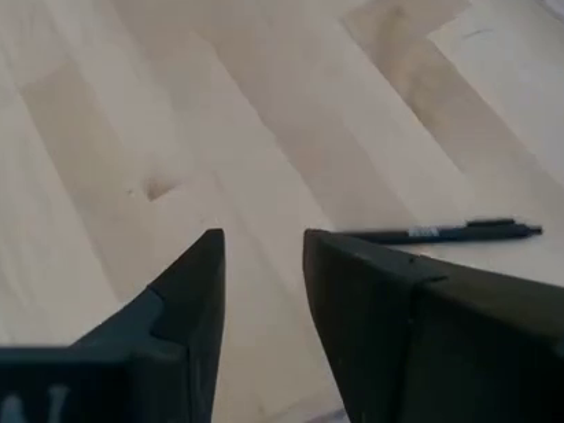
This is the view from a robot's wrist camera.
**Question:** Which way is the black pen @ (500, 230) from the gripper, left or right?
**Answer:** Right

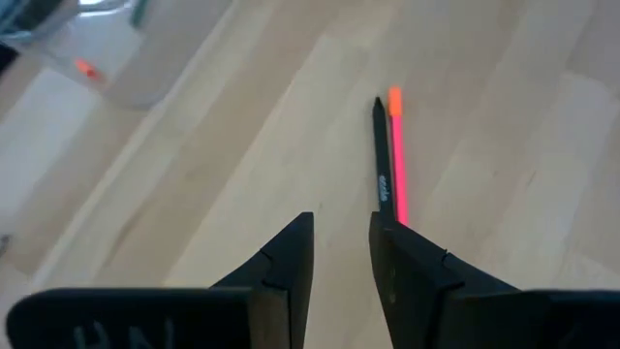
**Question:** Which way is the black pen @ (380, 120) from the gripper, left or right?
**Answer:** Right

